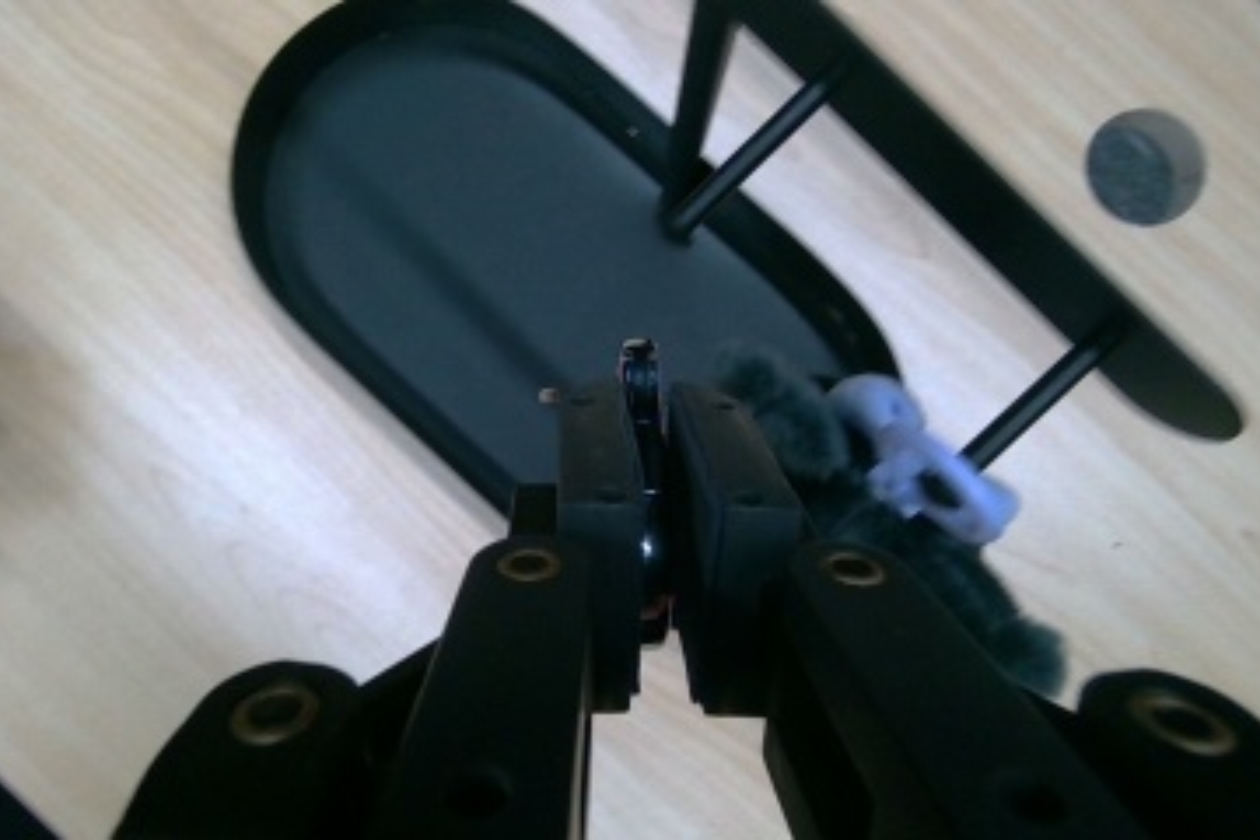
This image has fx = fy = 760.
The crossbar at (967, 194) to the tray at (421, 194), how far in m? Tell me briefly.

Best guess: 0.239 meters.

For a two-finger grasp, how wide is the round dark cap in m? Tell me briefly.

The round dark cap: about 0.050 meters.

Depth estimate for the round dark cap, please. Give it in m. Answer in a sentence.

I'd estimate 0.318 meters.

